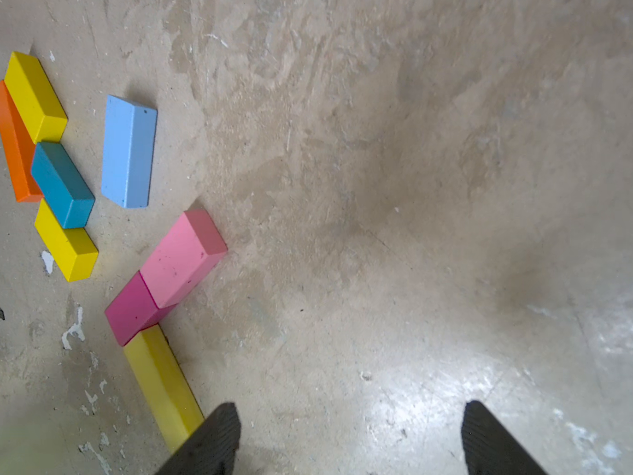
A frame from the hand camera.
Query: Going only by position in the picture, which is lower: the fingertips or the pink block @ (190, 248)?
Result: the fingertips
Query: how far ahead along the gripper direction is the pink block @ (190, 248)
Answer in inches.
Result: 3.6 in
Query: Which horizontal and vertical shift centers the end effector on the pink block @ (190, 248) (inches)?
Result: left by 3.5 in / up by 0.3 in
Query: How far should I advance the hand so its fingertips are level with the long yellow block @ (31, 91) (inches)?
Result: 7.5 in
